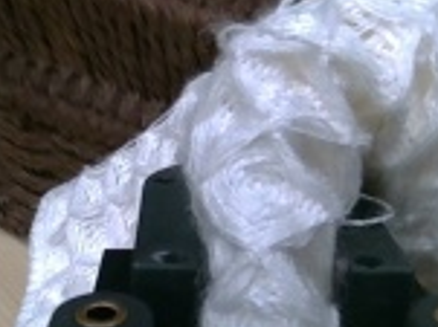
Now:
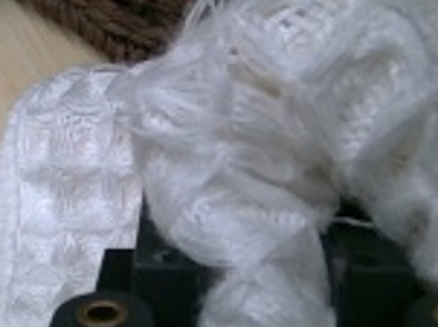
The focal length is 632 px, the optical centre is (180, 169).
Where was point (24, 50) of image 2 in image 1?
out of view
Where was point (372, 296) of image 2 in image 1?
on the gripper
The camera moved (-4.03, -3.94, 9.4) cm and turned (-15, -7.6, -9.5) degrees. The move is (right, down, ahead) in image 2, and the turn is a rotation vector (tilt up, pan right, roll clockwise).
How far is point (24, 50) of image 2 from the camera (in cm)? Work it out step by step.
Match in image 1: out of view, so can't triangulate
Depth ≈ 15.3 cm
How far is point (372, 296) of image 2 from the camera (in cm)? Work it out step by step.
Match in image 1: it moves with the camera, so can't triangulate
Depth ≈ 7.6 cm
